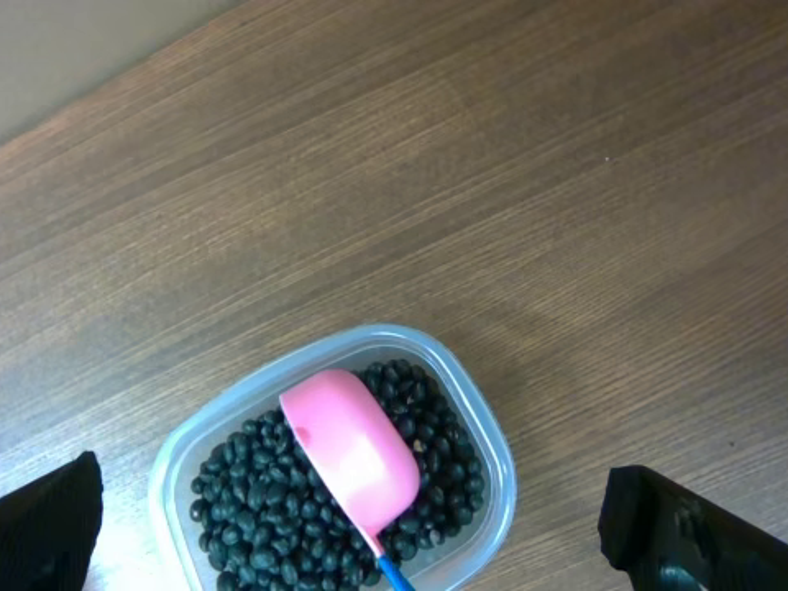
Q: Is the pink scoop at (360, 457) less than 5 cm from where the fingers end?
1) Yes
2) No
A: 2
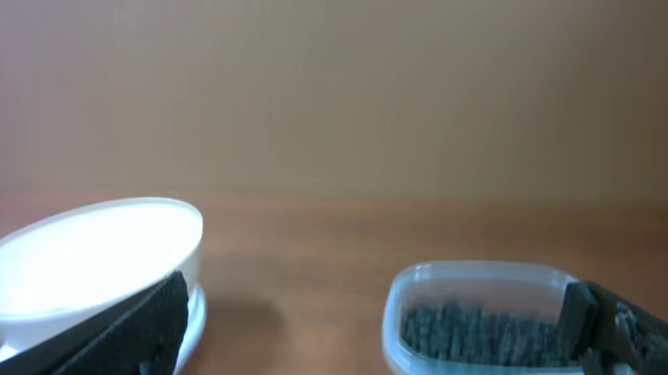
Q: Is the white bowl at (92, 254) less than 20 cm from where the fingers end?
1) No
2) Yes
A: 1
